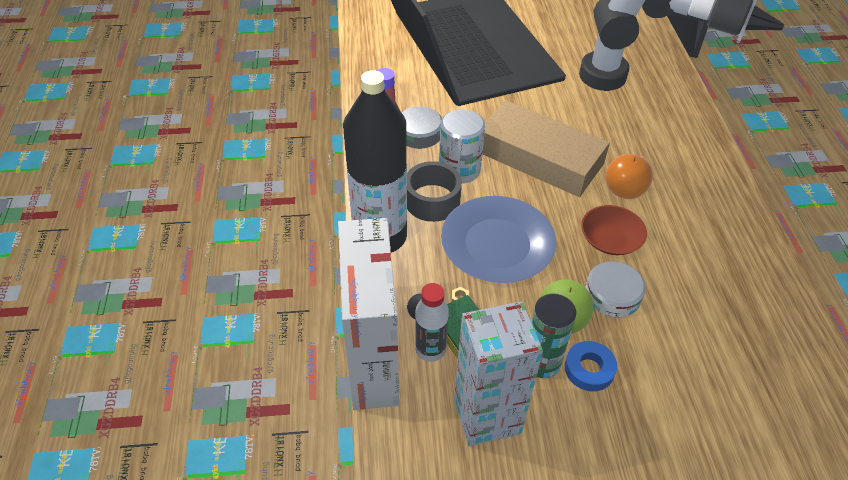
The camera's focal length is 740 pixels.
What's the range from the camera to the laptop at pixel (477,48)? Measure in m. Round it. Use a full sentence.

The laptop at pixel (477,48) has a depth from the camera of 1.5m.

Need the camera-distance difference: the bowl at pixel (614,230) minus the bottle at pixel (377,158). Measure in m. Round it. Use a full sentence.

The range offset of the bowl at pixel (614,230) beyond the bottle at pixel (377,158) is 0.2m.

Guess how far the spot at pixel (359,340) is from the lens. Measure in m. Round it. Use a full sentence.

The z-distance from the camera to the spot at pixel (359,340) is 0.9m.

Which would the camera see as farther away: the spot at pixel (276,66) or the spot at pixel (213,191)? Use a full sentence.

As for the spot at pixel (276,66) and the spot at pixel (213,191), the farther away is the spot at pixel (276,66).

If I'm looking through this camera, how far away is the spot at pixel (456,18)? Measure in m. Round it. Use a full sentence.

Looking through the camera, the spot at pixel (456,18) is about 1.6m away.

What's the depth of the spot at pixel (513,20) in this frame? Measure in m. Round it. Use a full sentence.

The range from the camera to the spot at pixel (513,20) is 1.6m.

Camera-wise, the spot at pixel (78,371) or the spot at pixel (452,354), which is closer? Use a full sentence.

Comparing the spot at pixel (78,371) with the spot at pixel (452,354), the nearer to the camera is the spot at pixel (452,354).

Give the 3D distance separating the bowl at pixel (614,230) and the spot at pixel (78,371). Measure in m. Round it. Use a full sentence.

The 3D distance between the bowl at pixel (614,230) and the spot at pixel (78,371) comes to 1.3m.

